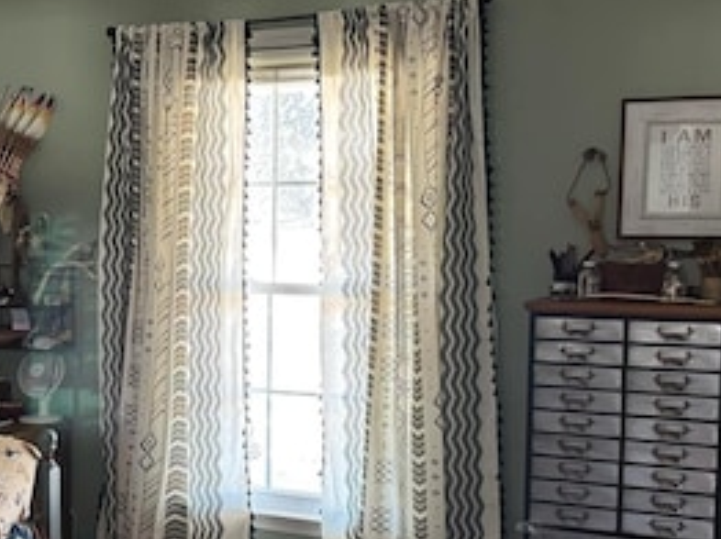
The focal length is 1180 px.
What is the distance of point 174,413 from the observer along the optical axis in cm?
413

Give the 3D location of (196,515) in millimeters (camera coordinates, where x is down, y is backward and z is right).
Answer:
(872, -4121, -577)

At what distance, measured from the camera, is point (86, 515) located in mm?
4336

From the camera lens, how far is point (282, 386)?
4.15 meters

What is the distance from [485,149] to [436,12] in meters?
0.46

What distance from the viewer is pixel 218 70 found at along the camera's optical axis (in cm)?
408

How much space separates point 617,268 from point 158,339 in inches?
61.8

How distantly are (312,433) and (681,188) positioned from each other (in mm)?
1434

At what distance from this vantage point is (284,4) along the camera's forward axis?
406 centimetres

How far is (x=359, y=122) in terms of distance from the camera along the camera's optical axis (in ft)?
12.8

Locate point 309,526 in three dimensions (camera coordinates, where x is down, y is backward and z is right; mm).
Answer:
(895, -4103, -178)

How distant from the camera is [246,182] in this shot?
13.5ft

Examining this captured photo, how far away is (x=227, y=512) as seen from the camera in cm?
412

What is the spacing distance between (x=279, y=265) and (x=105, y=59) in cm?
100

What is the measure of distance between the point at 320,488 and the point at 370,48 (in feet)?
4.88

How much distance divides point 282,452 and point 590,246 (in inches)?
50.0

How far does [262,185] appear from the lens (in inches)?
162

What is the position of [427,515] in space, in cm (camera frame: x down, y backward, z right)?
(80, -386, 21)
